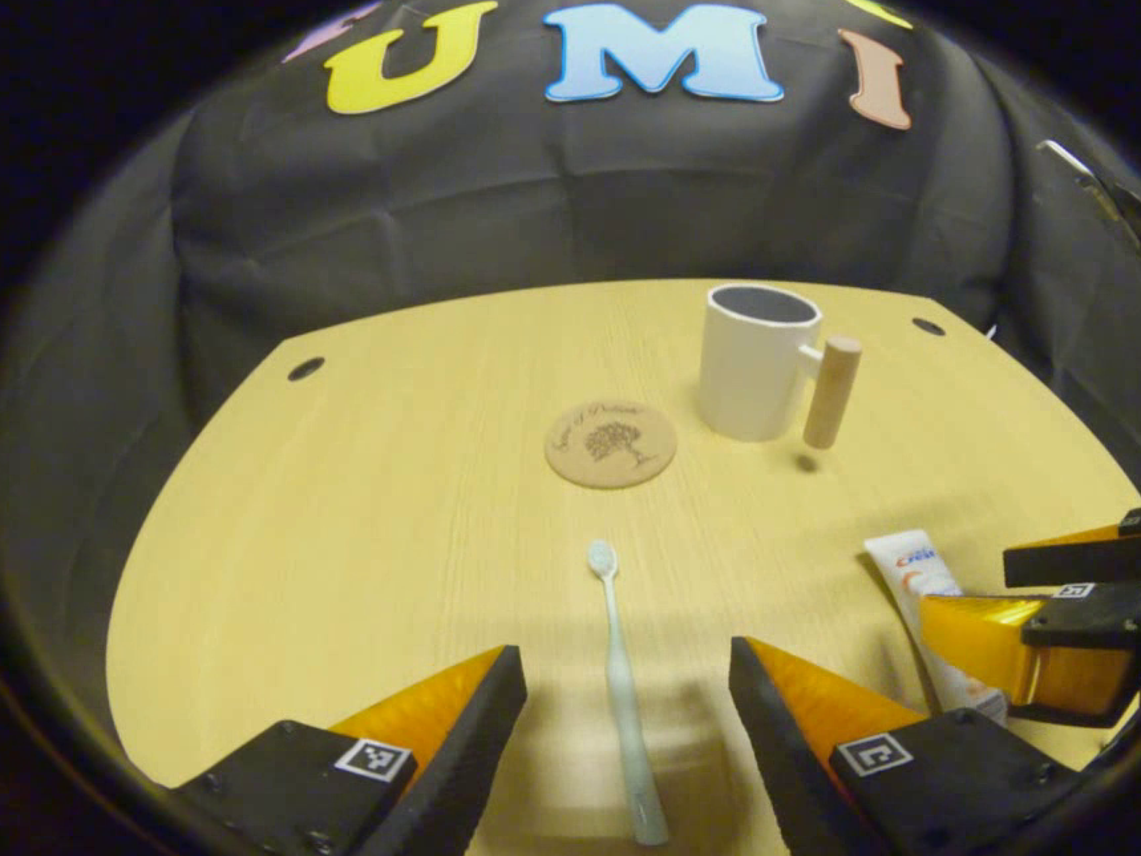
Q: Does the coaster at x=610, y=441 have to move farther from or closer to the camera to get to the toothpaste tube at x=906, y=558?
A: Closer.
Q: In camera-relative terms, what left/right, up/down and forward/back movement carries the white toothbrush at x=605, y=561 to the position of the cup at x=740, y=319? (in cm)
A: Right: 8.6 cm, up: 16.9 cm, forward: 1.5 cm.
Q: in this photo, which way does the toothpaste tube at x=906, y=558 have to slide to end up at the white toothbrush at x=605, y=561: right or left?
A: Left.
Q: Does the width of the coaster at x=610, y=441 exceed 5 cm? Return a boolean.
A: True
Q: Looking at this image, is the coaster at x=610, y=441 placed to the right or the left of the toothpaste tube at x=906, y=558?
A: Left.
